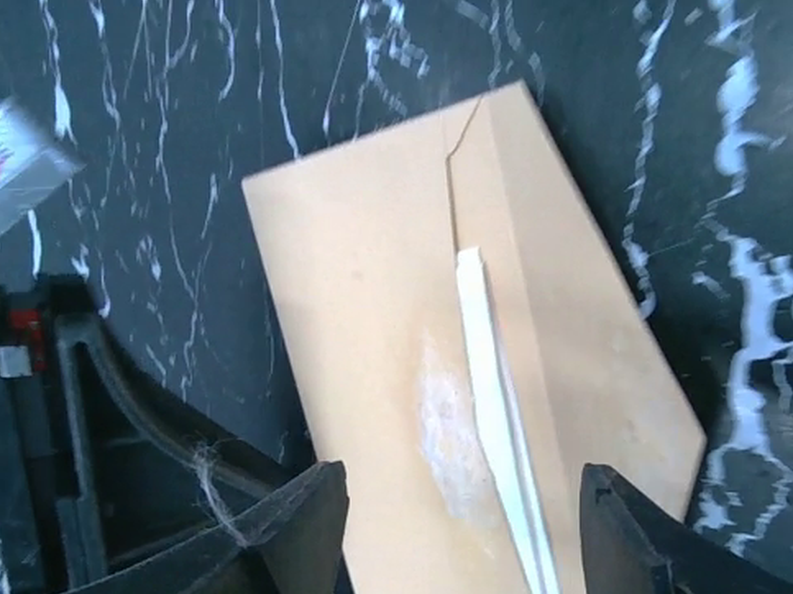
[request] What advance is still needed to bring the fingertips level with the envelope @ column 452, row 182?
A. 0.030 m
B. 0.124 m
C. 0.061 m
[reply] B.
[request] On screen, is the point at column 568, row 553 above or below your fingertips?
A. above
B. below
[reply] B.
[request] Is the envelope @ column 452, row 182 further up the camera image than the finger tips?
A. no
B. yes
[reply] B.
